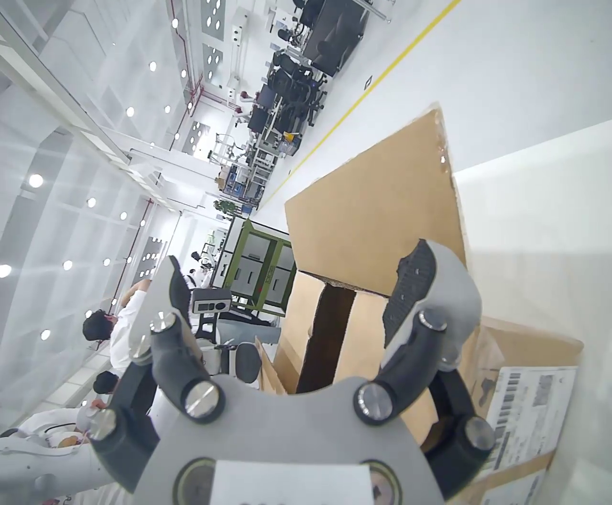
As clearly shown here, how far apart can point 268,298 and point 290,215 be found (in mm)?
1721

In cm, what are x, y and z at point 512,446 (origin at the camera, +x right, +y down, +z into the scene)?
(15.7, 14.5, 14.3)

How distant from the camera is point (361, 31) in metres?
3.002

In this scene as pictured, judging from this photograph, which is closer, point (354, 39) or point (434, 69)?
point (434, 69)

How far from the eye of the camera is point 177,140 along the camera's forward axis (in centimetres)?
604.1

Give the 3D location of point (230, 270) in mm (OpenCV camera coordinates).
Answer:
(-542, 203, 1868)

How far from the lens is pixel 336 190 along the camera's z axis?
213 millimetres

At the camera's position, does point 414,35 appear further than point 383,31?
No

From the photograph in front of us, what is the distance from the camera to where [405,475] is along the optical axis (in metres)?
0.044

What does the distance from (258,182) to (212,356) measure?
18.376ft

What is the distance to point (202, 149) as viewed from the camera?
19.610ft

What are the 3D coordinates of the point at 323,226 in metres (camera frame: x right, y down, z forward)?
(0.030, -0.022, 0.262)

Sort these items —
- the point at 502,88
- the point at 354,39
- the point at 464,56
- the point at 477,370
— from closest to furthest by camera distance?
the point at 477,370 < the point at 502,88 < the point at 464,56 < the point at 354,39

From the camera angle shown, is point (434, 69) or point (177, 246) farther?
point (177, 246)

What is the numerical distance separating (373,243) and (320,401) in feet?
0.448

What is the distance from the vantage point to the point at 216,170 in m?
5.535

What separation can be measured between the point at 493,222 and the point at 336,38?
4.100m

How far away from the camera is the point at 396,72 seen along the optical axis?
6.309 ft

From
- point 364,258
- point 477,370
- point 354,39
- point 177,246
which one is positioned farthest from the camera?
point 177,246

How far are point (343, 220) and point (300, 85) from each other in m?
4.467

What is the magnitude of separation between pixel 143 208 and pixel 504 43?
754.5 cm

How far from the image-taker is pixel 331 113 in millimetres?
3248

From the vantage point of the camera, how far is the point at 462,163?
108.2 cm
